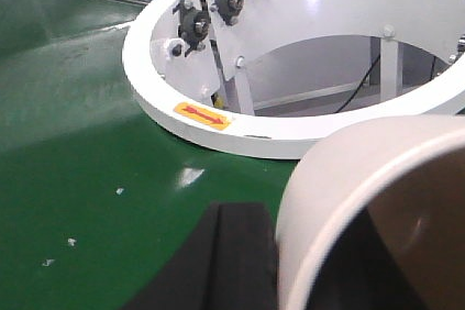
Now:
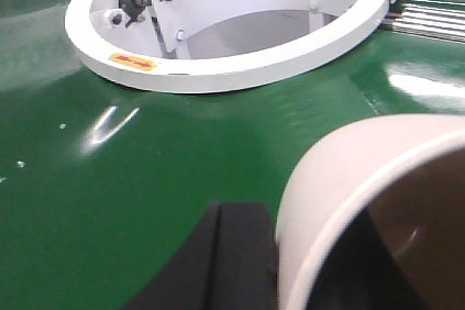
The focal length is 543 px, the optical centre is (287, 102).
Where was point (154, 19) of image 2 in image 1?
[213, 43]
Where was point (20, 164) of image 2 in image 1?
[71, 242]
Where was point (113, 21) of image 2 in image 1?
[173, 52]
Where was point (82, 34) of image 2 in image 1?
[144, 77]
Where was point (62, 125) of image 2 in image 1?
[118, 191]
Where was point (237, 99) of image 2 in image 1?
hidden
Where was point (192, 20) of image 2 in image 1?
[254, 45]
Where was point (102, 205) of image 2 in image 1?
out of view
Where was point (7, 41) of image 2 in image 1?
[56, 73]
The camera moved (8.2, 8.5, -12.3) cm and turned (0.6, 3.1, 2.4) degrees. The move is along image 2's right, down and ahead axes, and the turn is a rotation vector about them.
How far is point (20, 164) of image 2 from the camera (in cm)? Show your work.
Match in image 1: (71, 242)
Lens distortion: small
Without the rotation = (71, 242) rotated by (-0.6, -3.1, -2.4) degrees = (42, 261)
Disparity in y = 261 − 164 = 97 px
Pixels from centre = 261 − 102 = 159 px
Depth = (focal length × move down − pixels from centre × move ahead) / disparity = (543 × 8.5 − 159 × (-12.3)) / 97 = (4615.5 − (-1955.7)) / 97 = 6571.2 / 97 = 67.7 cm
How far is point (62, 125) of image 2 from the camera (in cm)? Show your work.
Match in image 1: (118, 191)
Lens distortion: small
Without the rotation = (118, 191) rotated by (-0.6, -3.1, -2.4) degrees = (89, 206)
Disparity in y = 206 − 125 = 81 px
Pixels from centre = 206 − 102 = 104 px
Depth = (focal length × move down − pixels from centre × move ahead) / disparity = (543 × 8.5 − 104 × (-12.3)) / 81 = (4615.5 − (-1279.2)) / 81 = 5894.7 / 81 = 72.8 cm
